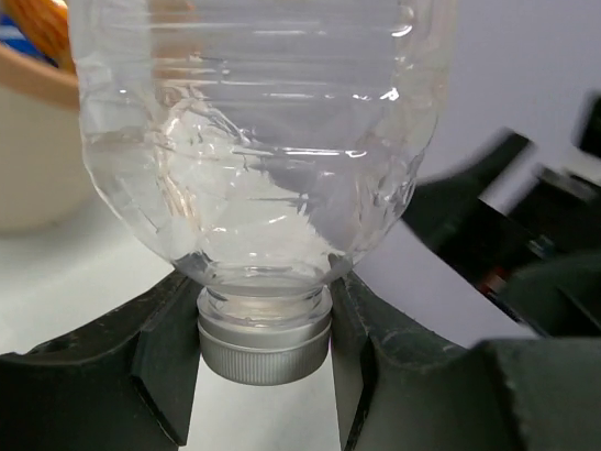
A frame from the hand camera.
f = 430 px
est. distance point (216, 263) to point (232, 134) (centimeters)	3.1
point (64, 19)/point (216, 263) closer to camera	point (216, 263)
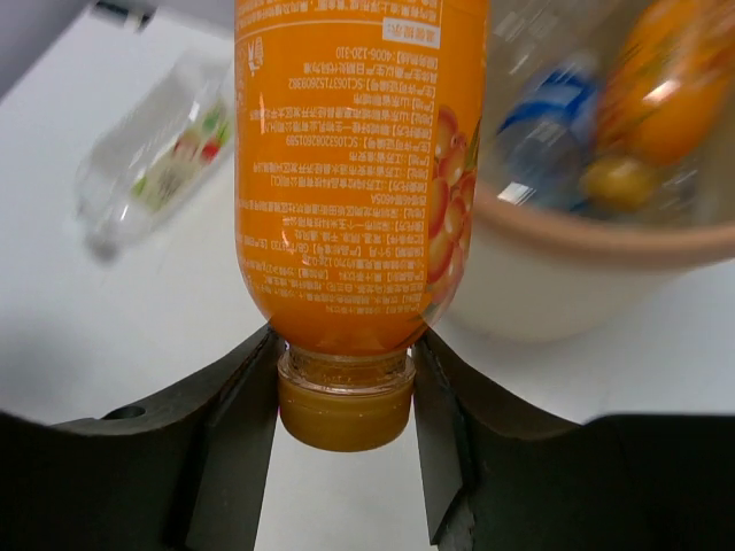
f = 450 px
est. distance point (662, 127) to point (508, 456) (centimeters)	28.8
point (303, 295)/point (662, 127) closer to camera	point (303, 295)
